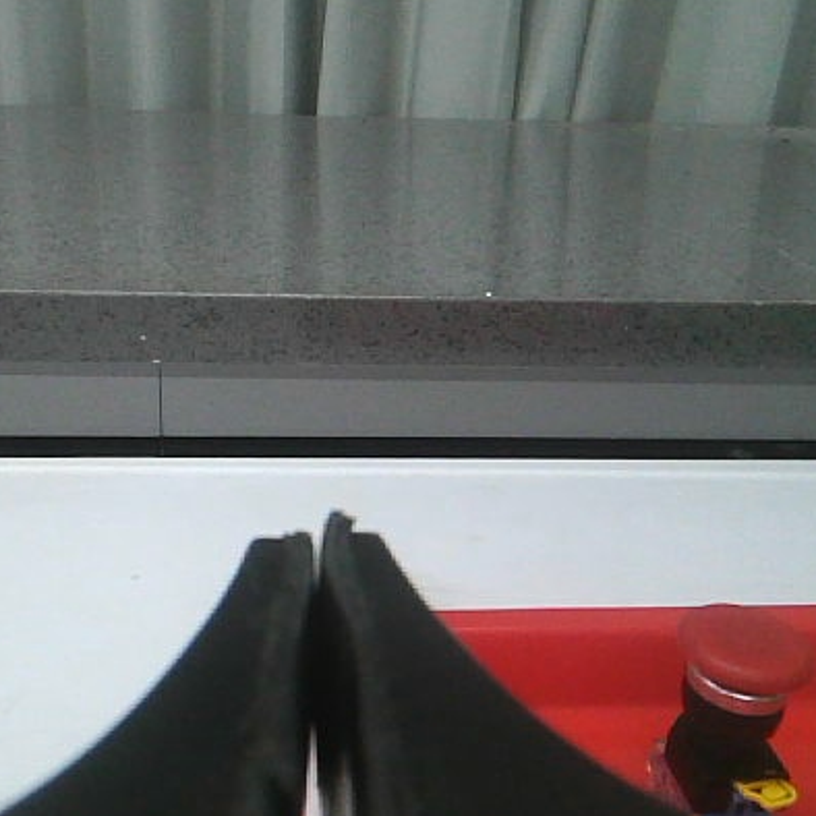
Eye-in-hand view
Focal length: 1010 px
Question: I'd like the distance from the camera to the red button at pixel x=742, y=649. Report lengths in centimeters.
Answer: 30.1 centimeters.

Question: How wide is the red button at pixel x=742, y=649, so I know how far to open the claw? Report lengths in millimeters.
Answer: 36 millimeters.

